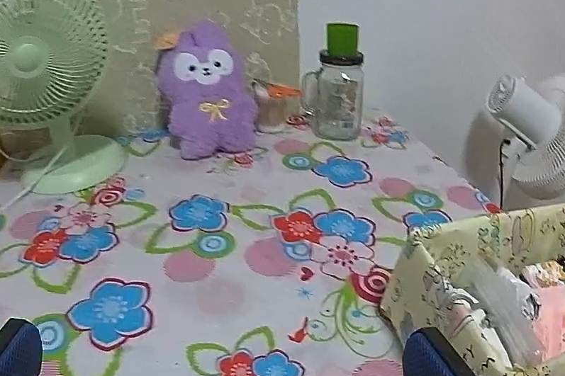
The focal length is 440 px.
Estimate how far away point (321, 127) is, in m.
0.713
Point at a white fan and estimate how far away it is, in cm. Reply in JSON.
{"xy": [559, 121], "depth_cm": 70.0}
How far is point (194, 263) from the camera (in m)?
0.460
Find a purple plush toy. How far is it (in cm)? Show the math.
Location: (200, 76)
Edge pixels: (168, 99), (244, 81)
Span in the image = √((244 - 168)² + (99 - 81)²) = 78 px
Actual span ≈ 12.3 cm
Depth = focal length × actual span / span in the image = 440 × 12.3 / 78 = 69.4 cm
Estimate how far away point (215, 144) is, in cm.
66.8
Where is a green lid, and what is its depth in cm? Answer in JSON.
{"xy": [339, 35], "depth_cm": 62.7}
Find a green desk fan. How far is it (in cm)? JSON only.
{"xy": [28, 35], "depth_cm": 45.8}
